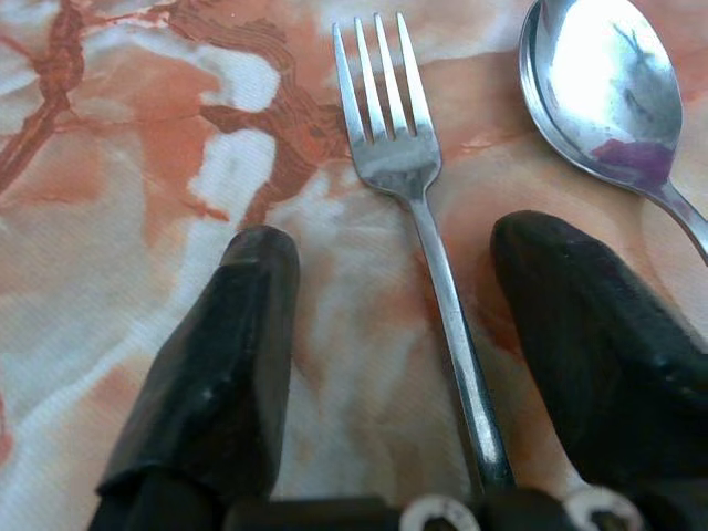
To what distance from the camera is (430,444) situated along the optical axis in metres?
0.088

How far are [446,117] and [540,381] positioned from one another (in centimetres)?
7.8

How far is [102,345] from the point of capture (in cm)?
10.3

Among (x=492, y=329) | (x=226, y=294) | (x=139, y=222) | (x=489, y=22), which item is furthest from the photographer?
(x=489, y=22)

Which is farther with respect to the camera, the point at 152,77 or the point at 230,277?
the point at 152,77

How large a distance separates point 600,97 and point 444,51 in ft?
0.159

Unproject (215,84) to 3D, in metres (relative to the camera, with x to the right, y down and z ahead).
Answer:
(-0.044, -0.056, 0.140)

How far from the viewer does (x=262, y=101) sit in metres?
0.135

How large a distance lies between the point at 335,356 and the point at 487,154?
67 mm

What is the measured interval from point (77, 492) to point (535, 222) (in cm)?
10.6

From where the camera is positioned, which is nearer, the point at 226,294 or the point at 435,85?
the point at 226,294

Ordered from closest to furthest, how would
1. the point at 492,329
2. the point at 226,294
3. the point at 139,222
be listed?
1. the point at 226,294
2. the point at 492,329
3. the point at 139,222

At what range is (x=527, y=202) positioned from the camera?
4.37 inches

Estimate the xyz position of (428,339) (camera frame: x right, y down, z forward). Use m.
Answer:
(0.016, 0.017, 0.097)

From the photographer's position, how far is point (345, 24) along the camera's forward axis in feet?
0.477

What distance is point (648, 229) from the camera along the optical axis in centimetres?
10.5

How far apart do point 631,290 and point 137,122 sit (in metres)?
0.137

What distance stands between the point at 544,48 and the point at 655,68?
1.08 inches

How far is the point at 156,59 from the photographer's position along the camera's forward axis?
0.483 feet

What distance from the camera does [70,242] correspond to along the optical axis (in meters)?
0.117

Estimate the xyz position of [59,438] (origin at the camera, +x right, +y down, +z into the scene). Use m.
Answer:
(-0.062, 0.037, 0.093)

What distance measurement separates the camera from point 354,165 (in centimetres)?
12.0

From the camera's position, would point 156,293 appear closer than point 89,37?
Yes
